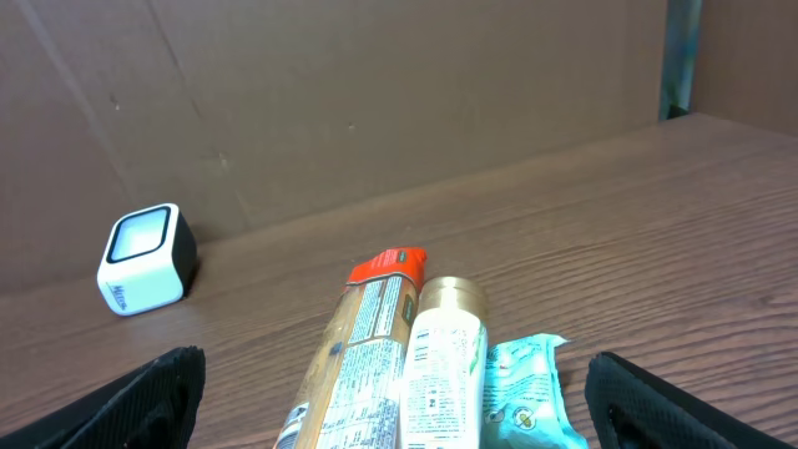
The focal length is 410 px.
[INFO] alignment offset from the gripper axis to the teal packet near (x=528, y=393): Right: 78 mm, down: 119 mm.
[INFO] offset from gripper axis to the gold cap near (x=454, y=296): Right: 37 mm, down: 81 mm.
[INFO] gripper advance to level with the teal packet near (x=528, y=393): 103 mm.
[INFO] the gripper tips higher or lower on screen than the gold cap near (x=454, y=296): Lower.
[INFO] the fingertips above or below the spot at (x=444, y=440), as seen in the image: Above.
